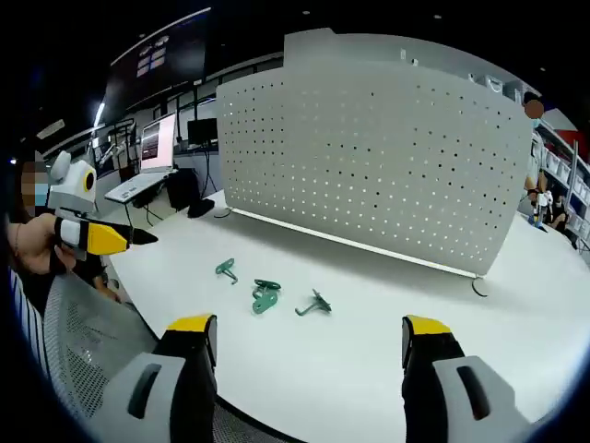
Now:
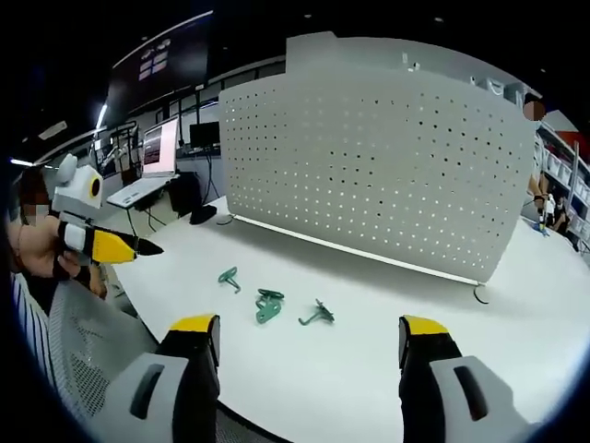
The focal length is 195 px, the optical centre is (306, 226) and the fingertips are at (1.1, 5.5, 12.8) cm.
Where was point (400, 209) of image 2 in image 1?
[397, 200]
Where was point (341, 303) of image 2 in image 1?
[339, 294]
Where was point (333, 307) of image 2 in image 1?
[330, 297]
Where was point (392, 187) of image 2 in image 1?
[389, 179]
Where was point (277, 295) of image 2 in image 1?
[273, 286]
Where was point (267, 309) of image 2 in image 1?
[264, 300]
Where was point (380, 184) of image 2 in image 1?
[377, 175]
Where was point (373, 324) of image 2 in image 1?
[371, 315]
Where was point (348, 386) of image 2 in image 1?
[346, 378]
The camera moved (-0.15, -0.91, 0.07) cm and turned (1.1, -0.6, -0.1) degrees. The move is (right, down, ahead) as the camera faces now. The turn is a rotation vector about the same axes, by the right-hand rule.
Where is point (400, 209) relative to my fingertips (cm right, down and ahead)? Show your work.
Same point in image 1: (397, 200)
Lens distortion: small
Without the rotation = (397, 200) rotated by (-1.1, 0.6, 0.1) degrees = (399, 204)
Disparity in y = 204 - 209 = -5 px, too small to triangulate
Depth ≈ 32.6 cm
Right of the camera ≈ 17.1 cm
Down from the camera ≈ -3.2 cm
From the fingertips = (right, down, depth) - fingertips = (17.1, -3.2, 32.6) - (1.1, 5.5, 12.8) = (16.0, -8.7, 19.8) cm
Between the fingers? no
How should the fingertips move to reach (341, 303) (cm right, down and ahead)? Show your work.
Same point in image 1: (339, 294)
Lens distortion: small
Without the rotation = (339, 294) rotated by (-1.1, 0.6, 0.1) degrees = (341, 298)
Disparity in y = 298 - 303 = -5 px, too small to triangulate
Depth ≈ 29.7 cm
Right of the camera ≈ 5.7 cm
Down from the camera ≈ 12.4 cm
From the fingertips = (right, down, depth) - fingertips = (5.7, 12.4, 29.7) - (1.1, 5.5, 12.8) = (4.6, 6.9, 16.9) cm
Between the fingers? no
